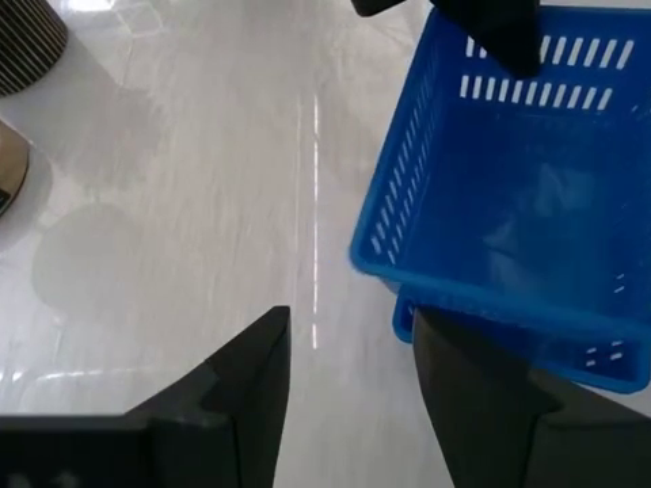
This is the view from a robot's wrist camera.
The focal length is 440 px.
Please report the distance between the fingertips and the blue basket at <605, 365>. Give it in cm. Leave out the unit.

18.2

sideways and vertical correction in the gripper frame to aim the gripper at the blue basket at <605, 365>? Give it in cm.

13.8 right / 7.6 down

